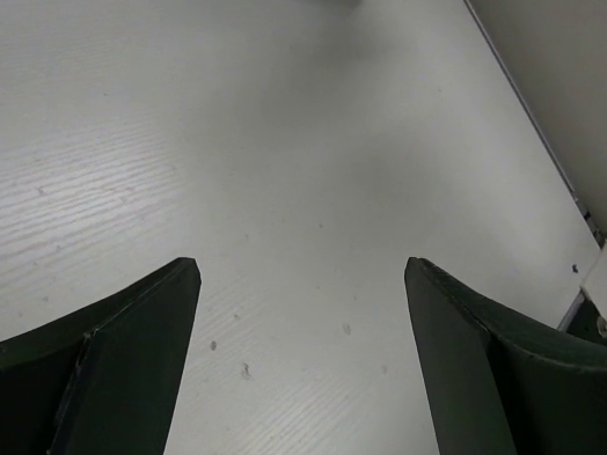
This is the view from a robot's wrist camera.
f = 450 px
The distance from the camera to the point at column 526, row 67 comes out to 67.4 cm.
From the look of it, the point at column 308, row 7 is 43.8 cm from the camera.
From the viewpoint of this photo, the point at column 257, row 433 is 28.6 cm away.
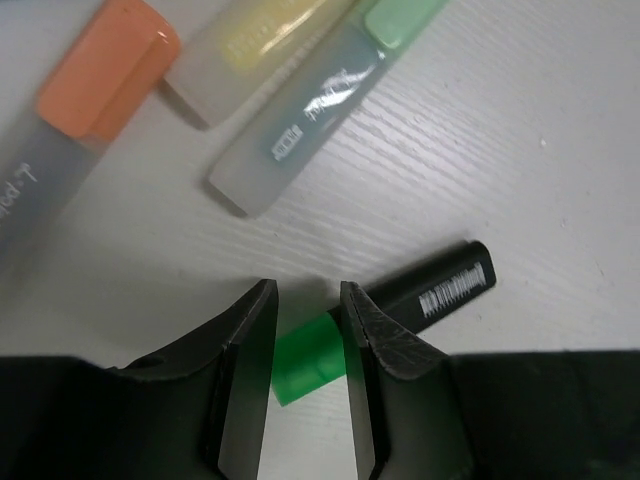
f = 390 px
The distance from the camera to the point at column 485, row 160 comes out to 16.8 cm.
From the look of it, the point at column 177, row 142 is 13.4 cm from the camera.
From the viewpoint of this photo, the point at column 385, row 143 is 15.5 cm away.
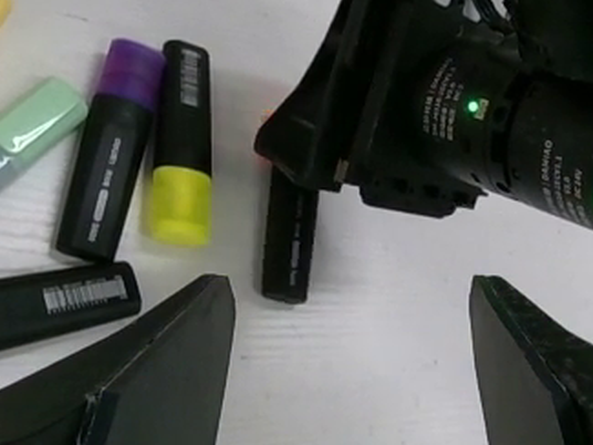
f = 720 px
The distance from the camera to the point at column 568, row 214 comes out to 22.7 cm.
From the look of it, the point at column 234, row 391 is 32.2 cm from the camera.
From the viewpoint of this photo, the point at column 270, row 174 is 37.3 cm away.
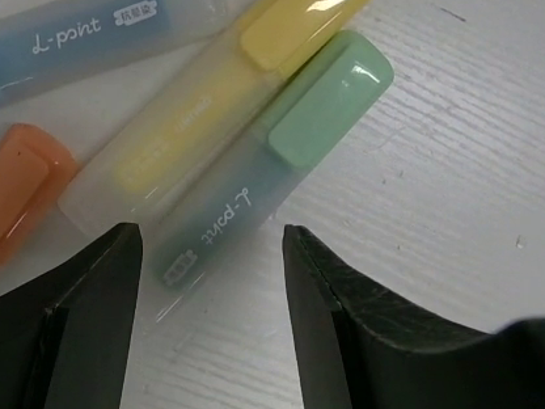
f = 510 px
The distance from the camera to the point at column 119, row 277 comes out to 12.1 cm.
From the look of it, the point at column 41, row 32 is 14.2 cm from the camera.
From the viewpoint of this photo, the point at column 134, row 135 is 15.3 cm away.
